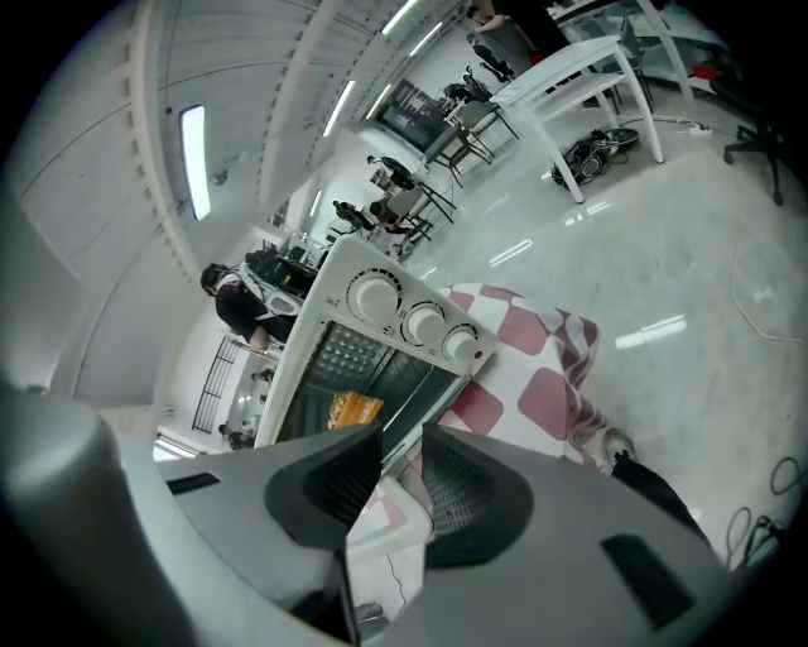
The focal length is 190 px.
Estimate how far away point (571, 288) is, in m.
0.836
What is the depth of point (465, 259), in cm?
175.4
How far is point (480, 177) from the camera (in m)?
2.090
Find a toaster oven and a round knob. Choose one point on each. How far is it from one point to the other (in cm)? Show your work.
Toaster oven: at (374, 334), depth ≈ 19.8 cm
Round knob: at (424, 324), depth ≈ 19.0 cm
Difference in the image plane ≈ 5.3 cm
Depth difference = 19.8 − 19.0 = 0.8 cm
Straight-line distance = √(difference in the image plane² + depth difference²) = √(5.3² + 0.8²) = 5.4 cm
